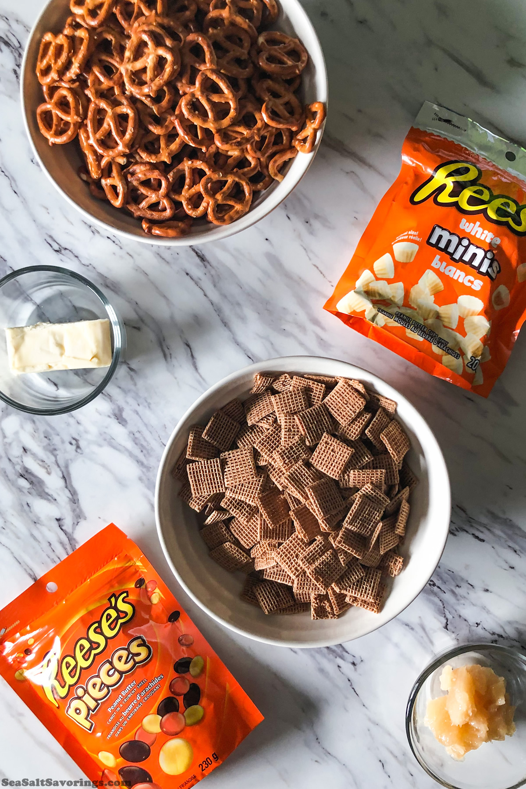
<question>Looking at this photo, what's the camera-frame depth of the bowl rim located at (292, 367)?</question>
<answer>57 cm.</answer>
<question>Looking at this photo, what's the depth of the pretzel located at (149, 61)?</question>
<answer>50 cm.</answer>
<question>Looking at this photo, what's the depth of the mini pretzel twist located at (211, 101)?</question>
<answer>51 cm.</answer>
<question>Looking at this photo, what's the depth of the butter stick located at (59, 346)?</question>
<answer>60 cm.</answer>
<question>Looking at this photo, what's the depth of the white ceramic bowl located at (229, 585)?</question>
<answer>60 cm.</answer>
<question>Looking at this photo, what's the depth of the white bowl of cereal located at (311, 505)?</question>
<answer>56 cm.</answer>
